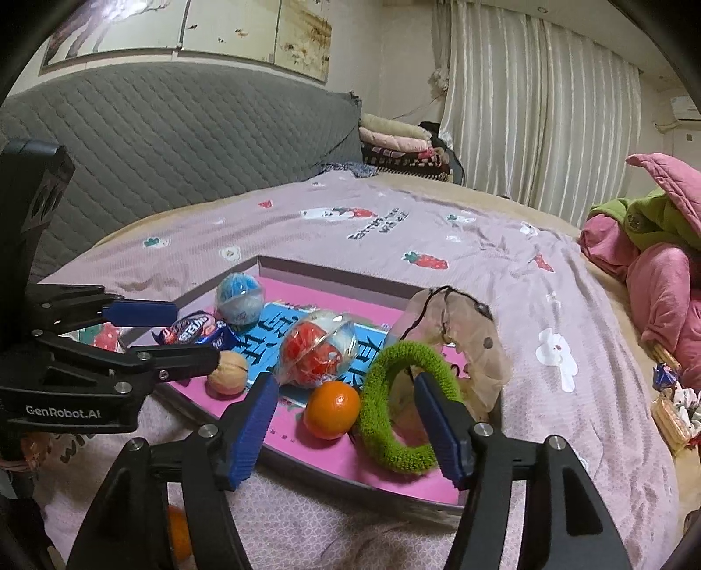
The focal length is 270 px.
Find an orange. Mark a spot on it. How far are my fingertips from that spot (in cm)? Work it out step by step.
Where the fingertips would meet: pixel (350, 381), depth ≈ 12.9 cm
Orange: pixel (332, 409), depth ≈ 14.6 cm
Ahead = object depth − fingertip depth = 14.6 − 12.9 = 1.7 cm
Right of the fingertips ≈ -1.0 cm
Down from the fingertips ≈ 2.2 cm
Distance = √(ahead² + right² + down²) = √(1.7² + (-1.0)² + 2.2²) = 3.0 cm
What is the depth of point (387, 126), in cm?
157.9
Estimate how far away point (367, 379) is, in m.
0.17
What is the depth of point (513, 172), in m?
1.98
